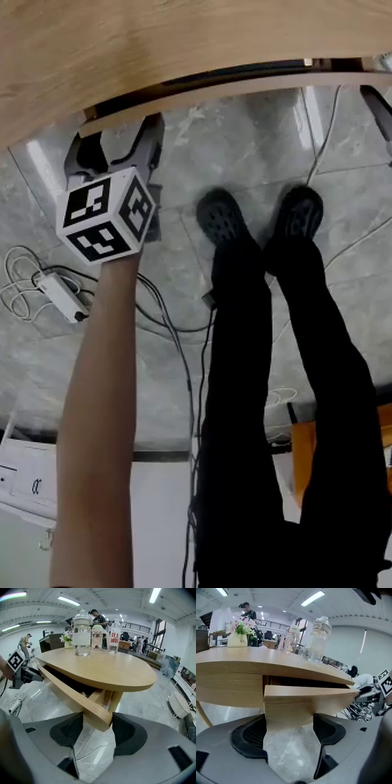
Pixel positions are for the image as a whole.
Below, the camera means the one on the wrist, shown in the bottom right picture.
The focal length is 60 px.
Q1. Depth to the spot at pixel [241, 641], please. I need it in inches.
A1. Around 8.3 inches

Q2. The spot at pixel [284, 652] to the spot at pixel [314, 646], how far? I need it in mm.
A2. Around 208 millimetres

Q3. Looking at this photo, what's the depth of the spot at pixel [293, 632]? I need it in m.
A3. Around 0.282 metres

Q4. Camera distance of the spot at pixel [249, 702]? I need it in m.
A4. Around 0.117 metres

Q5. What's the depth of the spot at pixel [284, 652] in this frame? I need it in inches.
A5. Around 13.1 inches

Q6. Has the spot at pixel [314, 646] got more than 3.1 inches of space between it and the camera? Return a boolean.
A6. True

